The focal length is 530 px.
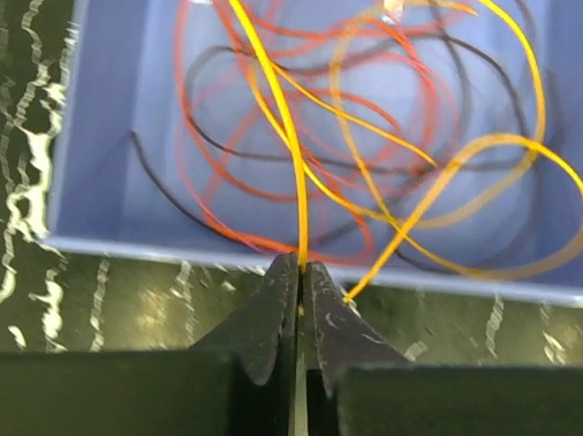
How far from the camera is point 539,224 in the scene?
259 millimetres

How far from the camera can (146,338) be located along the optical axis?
27.9 cm

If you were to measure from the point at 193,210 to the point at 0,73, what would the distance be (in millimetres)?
134

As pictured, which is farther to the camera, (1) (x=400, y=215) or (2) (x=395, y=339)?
(1) (x=400, y=215)

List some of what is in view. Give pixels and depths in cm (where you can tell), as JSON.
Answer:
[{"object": "cables", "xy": [392, 120]}, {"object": "blue box", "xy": [108, 135], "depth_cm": 25.1}]

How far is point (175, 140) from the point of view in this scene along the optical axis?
27.8 centimetres

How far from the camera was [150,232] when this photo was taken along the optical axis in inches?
10.92

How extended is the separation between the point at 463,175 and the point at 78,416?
0.26 meters

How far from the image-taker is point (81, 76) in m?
0.22

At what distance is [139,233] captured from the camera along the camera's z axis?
27.8 cm

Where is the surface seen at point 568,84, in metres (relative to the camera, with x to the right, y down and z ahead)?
(0.134, -0.065, 0.245)

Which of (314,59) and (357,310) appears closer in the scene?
(357,310)

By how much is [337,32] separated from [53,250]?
19.1cm

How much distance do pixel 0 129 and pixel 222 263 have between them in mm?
171

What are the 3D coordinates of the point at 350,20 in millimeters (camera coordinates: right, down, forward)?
(32, -105, 276)

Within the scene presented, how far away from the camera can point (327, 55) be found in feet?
0.90

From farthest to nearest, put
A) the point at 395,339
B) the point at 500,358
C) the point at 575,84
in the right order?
the point at 500,358 → the point at 575,84 → the point at 395,339

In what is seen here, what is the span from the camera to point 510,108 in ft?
0.88
